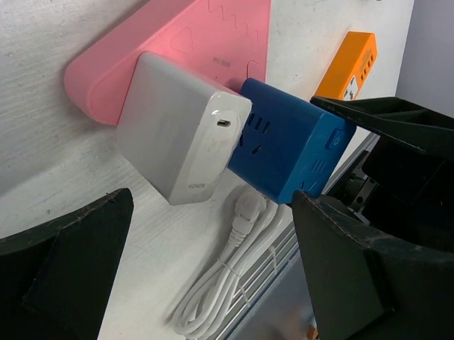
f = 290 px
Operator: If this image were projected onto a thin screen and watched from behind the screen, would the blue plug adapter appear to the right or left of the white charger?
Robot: left
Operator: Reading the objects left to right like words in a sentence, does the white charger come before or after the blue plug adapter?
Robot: before
